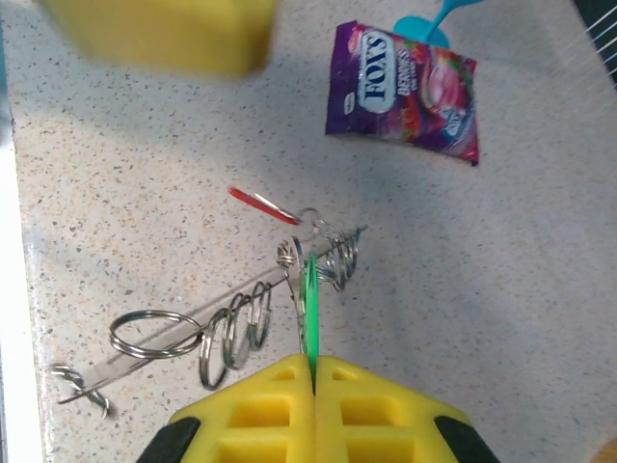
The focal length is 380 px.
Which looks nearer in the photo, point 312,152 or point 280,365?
point 280,365

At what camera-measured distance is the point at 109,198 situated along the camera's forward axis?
0.950 ft

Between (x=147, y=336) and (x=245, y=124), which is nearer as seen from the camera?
(x=147, y=336)

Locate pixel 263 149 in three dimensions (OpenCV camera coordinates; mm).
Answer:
(-42, -77, 339)

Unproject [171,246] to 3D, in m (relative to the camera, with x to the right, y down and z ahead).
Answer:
(-0.108, 0.009, 0.292)

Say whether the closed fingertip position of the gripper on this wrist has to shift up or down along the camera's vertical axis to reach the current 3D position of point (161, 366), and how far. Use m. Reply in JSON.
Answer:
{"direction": "down", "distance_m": 0.058}

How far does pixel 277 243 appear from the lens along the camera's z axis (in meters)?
0.317

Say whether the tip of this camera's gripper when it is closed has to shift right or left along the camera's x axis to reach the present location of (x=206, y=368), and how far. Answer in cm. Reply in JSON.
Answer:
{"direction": "left", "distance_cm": 7.6}

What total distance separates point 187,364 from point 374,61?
319 mm

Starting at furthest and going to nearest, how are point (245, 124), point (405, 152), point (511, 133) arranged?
point (511, 133), point (405, 152), point (245, 124)

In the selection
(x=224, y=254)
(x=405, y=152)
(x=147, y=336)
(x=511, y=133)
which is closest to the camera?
(x=147, y=336)

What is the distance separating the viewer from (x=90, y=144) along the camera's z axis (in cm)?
29.7

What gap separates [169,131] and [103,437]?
0.765ft

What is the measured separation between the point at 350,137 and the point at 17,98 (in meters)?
0.279

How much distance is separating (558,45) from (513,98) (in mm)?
143

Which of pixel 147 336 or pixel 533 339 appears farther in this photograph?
pixel 533 339

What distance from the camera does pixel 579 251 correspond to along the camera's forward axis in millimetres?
410

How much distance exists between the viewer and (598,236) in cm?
42.4

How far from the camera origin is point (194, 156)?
0.319m

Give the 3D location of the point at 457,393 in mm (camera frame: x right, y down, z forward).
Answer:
(127, 136, 323)

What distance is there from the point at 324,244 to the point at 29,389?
0.231 m

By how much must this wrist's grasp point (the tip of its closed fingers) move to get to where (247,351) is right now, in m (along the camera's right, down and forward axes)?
(-0.048, 0.052, 0.188)

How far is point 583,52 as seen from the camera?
520 millimetres

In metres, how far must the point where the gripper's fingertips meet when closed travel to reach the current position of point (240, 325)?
0.210

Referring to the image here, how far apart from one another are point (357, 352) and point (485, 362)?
0.125 meters

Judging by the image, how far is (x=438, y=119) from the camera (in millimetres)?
369

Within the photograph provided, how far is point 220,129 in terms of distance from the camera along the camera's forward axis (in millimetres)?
332
